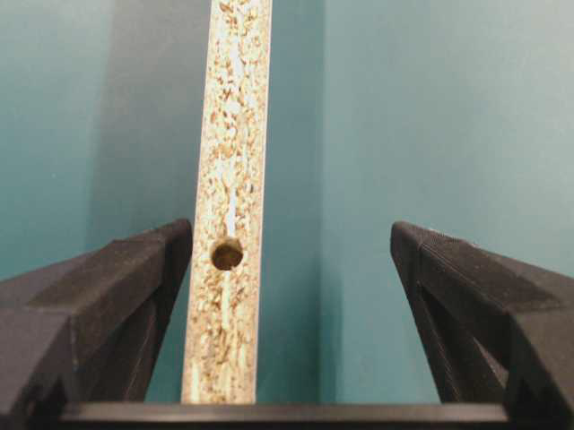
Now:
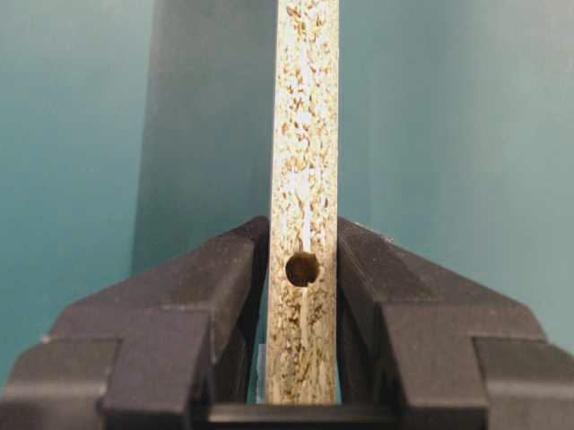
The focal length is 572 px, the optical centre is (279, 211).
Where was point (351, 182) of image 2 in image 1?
[311, 179]
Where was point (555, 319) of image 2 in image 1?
hidden
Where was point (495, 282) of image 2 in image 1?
hidden
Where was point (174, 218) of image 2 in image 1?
[137, 219]
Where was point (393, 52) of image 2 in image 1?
[349, 53]
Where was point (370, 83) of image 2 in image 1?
[328, 84]
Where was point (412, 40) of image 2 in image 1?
[367, 42]
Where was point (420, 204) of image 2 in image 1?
[380, 199]
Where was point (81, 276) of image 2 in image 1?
hidden
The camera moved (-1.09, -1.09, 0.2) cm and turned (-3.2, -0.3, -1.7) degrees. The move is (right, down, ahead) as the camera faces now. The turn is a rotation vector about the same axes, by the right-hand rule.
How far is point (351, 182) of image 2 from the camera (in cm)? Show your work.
Match in image 1: (311, 179)
Lens distortion: small
With the camera's turn undone = (311, 179) rotated by (3.2, 0.3, 1.7) degrees = (316, 148)
Disparity in x = 316 - 351 = -35 px
Pixels from centre = 316 - 279 = 37 px
Depth = (focal length * move right - pixels from centre * move ahead) / disparity = (572 * (-1.09) - 37 * 0.2) / (-35) = (-623.48 - 7.4) / (-35) = -630.88 / (-35) = 18.0 cm
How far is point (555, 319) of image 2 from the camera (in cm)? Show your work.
Match in image 1: hidden, so can't triangulate
Depth ~ 17.5 cm
